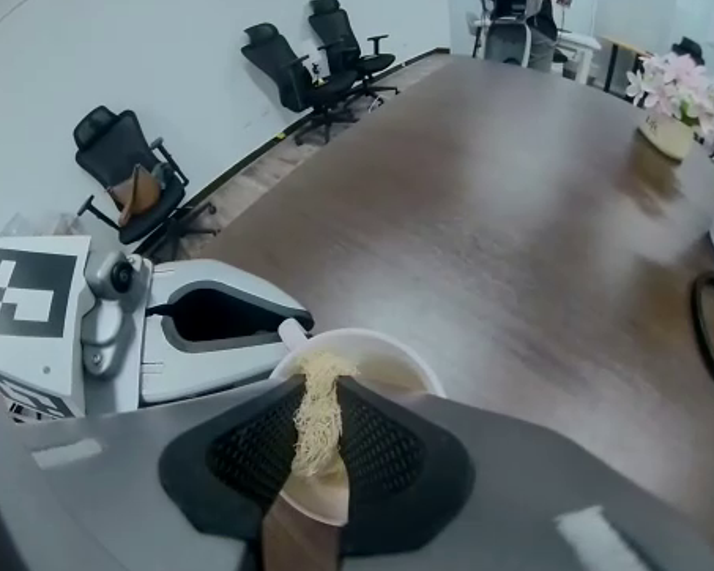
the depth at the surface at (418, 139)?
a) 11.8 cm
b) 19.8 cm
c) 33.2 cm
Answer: c)
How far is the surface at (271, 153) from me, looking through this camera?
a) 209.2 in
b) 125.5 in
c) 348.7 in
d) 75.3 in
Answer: d)
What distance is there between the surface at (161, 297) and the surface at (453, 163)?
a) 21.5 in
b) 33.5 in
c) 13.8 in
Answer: c)
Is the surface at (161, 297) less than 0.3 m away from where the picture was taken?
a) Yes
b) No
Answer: a)
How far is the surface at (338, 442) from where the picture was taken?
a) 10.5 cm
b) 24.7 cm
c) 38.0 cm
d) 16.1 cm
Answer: a)
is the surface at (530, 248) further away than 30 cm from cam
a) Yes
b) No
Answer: b)
